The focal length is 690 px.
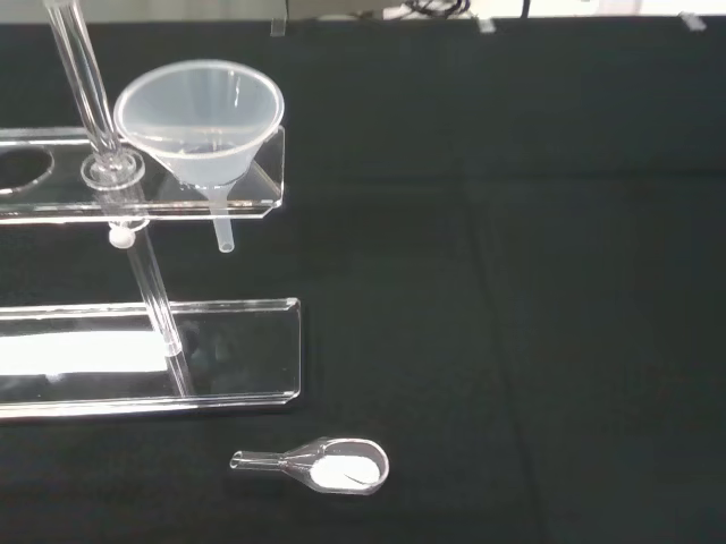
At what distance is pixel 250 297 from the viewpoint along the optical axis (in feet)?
1.90

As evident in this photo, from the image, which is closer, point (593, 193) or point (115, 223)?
point (115, 223)

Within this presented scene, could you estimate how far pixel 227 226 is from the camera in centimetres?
43.9

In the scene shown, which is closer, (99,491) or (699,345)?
(99,491)

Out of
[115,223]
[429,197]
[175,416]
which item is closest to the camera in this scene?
[115,223]

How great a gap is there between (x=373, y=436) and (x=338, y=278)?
0.510ft

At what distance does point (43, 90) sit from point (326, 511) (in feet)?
1.91

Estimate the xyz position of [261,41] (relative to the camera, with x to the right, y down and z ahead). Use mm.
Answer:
(-130, -288, 862)

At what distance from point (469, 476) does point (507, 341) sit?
12.4 cm

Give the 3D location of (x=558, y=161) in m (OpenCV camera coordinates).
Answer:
(0.199, -0.116, 0.722)

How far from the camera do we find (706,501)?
472 millimetres

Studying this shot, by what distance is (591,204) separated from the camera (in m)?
0.68

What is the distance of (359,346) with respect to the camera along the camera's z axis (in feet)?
1.80

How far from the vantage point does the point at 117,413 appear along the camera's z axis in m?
0.50

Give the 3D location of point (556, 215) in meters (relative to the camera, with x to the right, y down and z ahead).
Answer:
(0.181, -0.055, 0.664)

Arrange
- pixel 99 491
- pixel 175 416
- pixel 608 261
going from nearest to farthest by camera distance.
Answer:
pixel 99 491, pixel 175 416, pixel 608 261

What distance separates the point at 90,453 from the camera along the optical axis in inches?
18.83

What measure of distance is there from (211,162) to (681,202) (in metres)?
0.51

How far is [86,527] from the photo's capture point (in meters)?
0.44

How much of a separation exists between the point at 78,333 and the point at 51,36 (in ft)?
1.57

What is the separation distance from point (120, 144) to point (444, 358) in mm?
286

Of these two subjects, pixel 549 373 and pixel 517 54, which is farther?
pixel 517 54

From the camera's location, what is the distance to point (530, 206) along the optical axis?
0.67 metres
